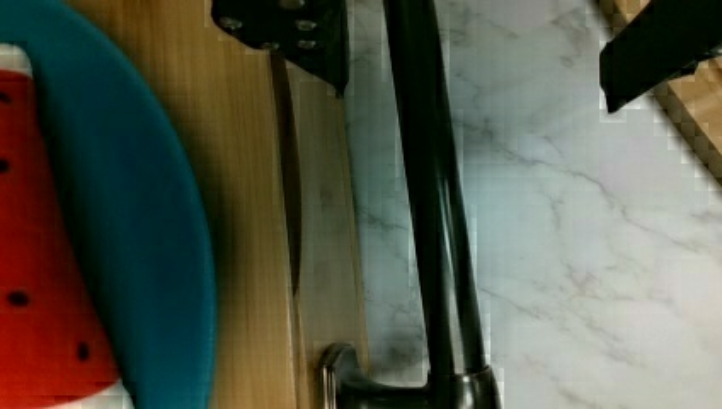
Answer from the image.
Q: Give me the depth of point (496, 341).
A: ~11.2 inches
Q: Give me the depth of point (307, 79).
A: ~9.0 inches
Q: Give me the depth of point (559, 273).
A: ~11.1 inches
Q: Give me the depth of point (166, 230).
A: ~6.4 inches
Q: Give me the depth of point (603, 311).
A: ~10.9 inches
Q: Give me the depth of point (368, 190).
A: ~12.0 inches
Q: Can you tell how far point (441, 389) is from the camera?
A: ~7.8 inches
